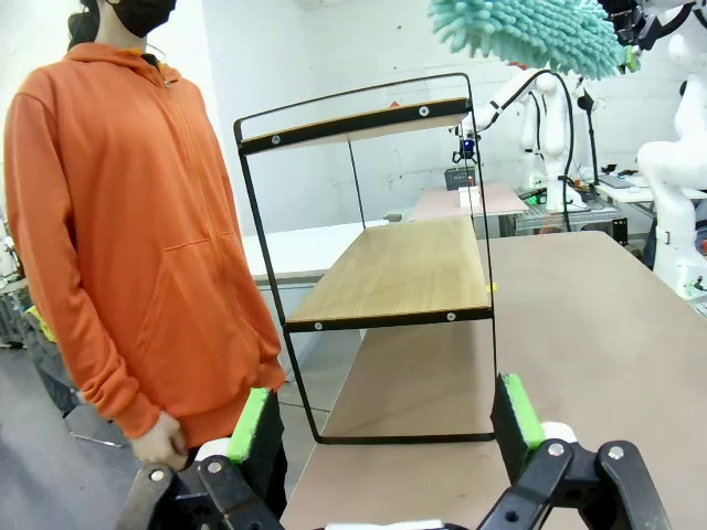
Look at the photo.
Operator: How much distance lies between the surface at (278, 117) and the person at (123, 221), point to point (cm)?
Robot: approximately 225.9 cm
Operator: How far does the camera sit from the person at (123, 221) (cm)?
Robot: approximately 49.1 cm
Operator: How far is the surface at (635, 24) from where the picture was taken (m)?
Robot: approximately 0.390 m
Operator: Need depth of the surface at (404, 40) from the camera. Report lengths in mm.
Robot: approximately 3121 mm
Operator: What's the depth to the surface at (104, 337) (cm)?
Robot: approximately 46.9 cm
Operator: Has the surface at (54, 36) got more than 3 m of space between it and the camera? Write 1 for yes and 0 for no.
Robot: 0
